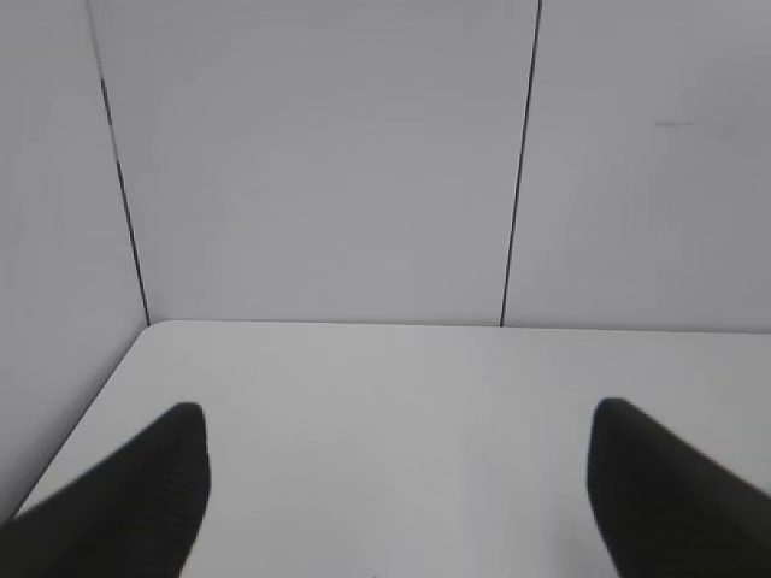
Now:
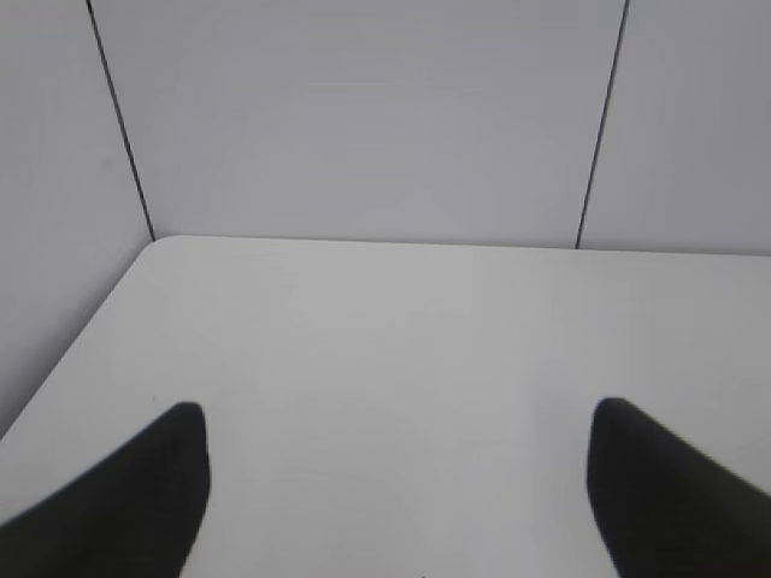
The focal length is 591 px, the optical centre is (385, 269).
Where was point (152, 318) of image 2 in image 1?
[151, 391]
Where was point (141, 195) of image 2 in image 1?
[138, 288]
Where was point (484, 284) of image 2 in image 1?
[427, 357]
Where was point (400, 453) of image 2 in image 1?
[359, 490]
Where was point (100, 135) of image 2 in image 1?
[111, 241]
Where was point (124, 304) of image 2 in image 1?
[126, 380]
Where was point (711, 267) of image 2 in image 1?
[606, 340]
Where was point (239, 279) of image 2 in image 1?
[223, 357]
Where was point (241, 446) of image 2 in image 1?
[231, 490]
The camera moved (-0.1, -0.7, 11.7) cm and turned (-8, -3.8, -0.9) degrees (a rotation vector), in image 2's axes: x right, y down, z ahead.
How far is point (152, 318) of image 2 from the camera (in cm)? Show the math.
Same point in image 1: (151, 391)
Lens distortion: small
Corrected for the turn = (151, 391) rotated by (8, 3.8, 0.9) degrees = (198, 302)
Disparity in x = 198 - 152 = 46 px
Pixels from centre = 198 - 385 = -187 px
Depth = (focal length * move right - pixels from centre * move ahead) / disparity = (591 * (-0.1) - (-187) * 11.7) / 46 = (-59.1 - (-2187.9)) / 46 = 2128.8 / 46 = 46.3 cm
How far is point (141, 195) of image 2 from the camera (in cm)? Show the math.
Same point in image 1: (138, 288)
Lens distortion: small
Corrected for the turn = (138, 288) rotated by (8, 3.8, 0.9) degrees = (182, 202)
Disparity in x = 182 - 141 = 41 px
Pixels from centre = 182 - 385 = -203 px
Depth = (focal length * move right - pixels from centre * move ahead) / disparity = (591 * (-0.1) - (-203) * 11.7) / 41 = (-59.1 - (-2375.1)) / 41 = 2316 / 41 = 56.5 cm
